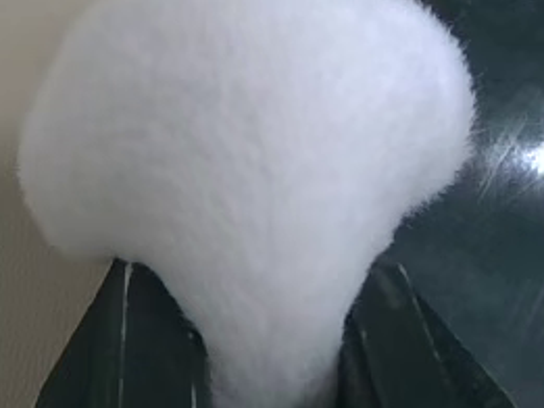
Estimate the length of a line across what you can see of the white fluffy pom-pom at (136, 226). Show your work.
True span ≈ 3.4 cm
Edge pixels: (19, 183), (350, 306)
Span in pixels = sqrt((350 - 19)^2 + (306 - 183)^2) = 353 px
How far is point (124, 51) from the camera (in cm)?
7.2
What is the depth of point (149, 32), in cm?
7.1
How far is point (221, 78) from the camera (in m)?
0.07
